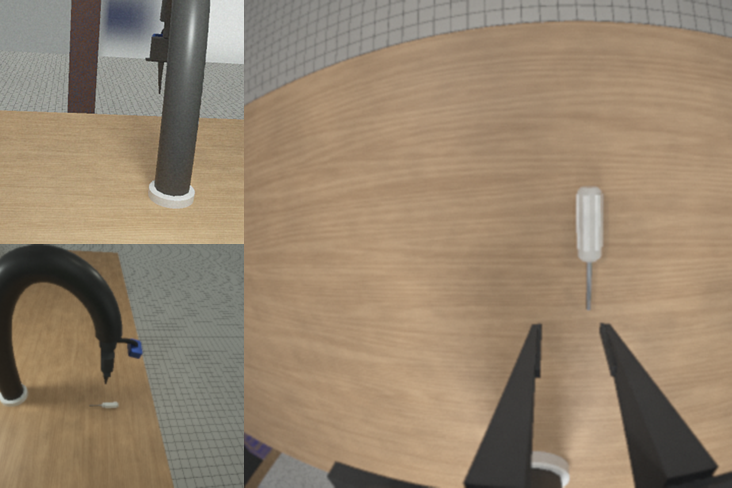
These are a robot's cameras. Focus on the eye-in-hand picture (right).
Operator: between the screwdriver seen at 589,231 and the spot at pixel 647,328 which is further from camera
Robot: The spot at pixel 647,328 is the more distant one.
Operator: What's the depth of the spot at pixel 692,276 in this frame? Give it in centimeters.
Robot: I'd say 22.5 centimeters.
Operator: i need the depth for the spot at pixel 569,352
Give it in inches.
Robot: 10.6 inches.
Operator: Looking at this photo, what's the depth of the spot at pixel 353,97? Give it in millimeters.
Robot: Maybe 237 millimeters.
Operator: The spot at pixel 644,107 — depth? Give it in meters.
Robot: Looks like 0.195 meters.
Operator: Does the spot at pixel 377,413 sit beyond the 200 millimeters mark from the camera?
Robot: Yes.
